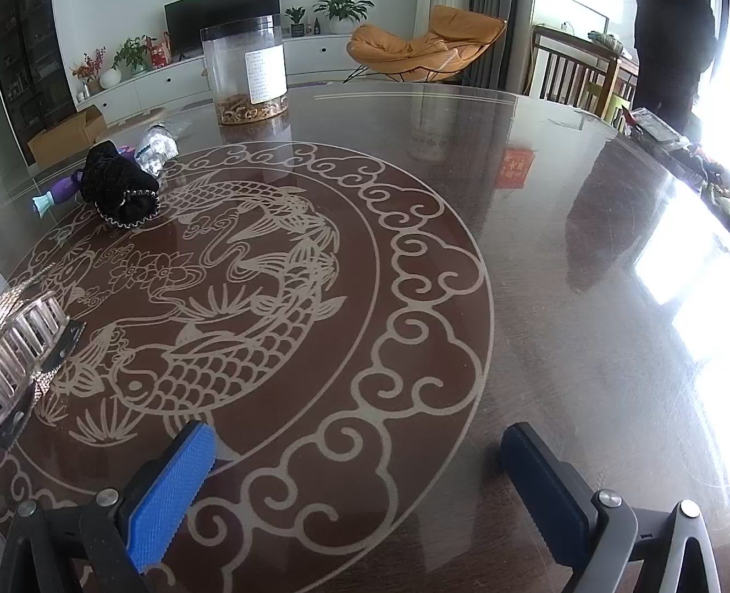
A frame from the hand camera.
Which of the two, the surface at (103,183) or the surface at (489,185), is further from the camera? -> The surface at (489,185)
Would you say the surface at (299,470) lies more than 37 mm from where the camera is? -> Yes
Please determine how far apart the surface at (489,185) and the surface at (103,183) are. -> Approx. 237 mm
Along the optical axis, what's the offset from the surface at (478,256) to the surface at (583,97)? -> Approx. 1287 mm
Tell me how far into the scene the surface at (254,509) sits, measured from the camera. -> Approx. 82 mm
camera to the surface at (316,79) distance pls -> Approx. 2411 mm
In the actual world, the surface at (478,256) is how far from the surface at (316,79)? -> Approx. 2917 mm
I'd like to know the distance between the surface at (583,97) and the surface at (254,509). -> Approx. 2267 mm
